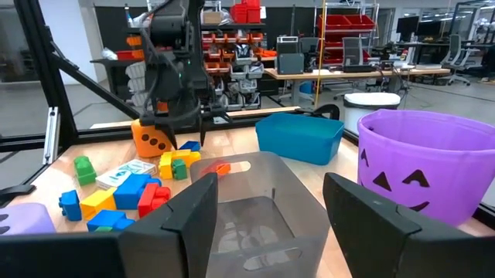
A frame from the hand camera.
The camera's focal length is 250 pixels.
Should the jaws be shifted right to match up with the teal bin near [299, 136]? Yes.
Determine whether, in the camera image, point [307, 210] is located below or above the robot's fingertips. Below.
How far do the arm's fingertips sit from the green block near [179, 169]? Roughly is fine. 40 cm.
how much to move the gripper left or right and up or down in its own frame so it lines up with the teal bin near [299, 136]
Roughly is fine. 10 cm to the right and 12 cm down.
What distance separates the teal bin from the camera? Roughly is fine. 53 cm.
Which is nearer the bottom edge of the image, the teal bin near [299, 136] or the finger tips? The finger tips.
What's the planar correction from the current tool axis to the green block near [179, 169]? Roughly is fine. 14 cm to the left and 17 cm down.
